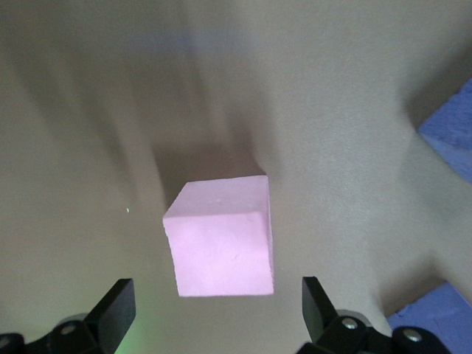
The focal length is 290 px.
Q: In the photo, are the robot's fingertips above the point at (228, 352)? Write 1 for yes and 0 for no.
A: 1
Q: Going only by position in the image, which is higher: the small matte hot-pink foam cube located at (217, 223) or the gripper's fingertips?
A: the small matte hot-pink foam cube located at (217, 223)
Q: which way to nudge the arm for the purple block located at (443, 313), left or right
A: right
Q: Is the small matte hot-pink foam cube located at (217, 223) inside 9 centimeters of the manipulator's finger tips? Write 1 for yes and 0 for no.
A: 1
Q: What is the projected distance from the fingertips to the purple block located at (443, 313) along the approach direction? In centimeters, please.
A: 5.0
